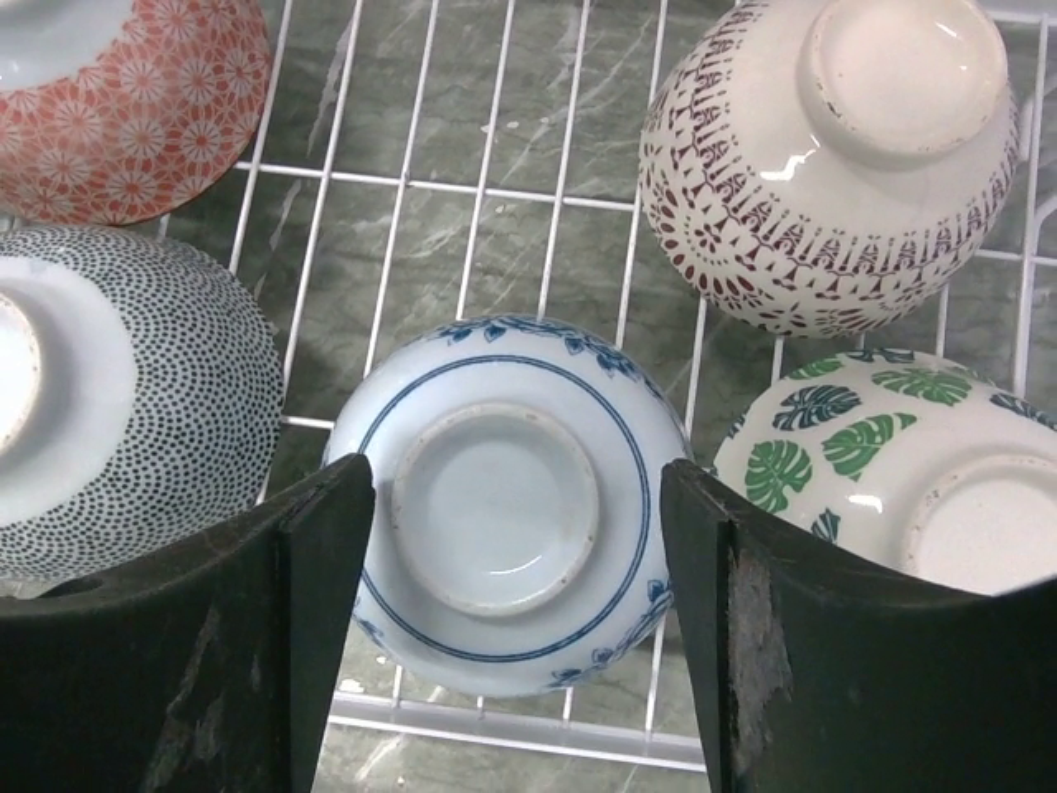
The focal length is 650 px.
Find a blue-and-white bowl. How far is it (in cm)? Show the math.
Position in the image: (516, 438)
Edges: (481, 318), (552, 690)
Apparent span = sqrt((552 - 481)^2 + (690 - 318)^2) = 379 px
Physical span ≈ 8.6 cm
Distance from the camera = focal length * physical span / apparent span = 650 * 8.6 / 379 = 14.7 cm
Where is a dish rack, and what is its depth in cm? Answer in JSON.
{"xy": [507, 726], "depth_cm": 23.8}
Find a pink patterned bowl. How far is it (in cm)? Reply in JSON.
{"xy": [134, 98], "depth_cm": 18.4}
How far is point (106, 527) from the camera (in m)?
0.17
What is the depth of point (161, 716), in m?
0.06
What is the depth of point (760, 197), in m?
0.17
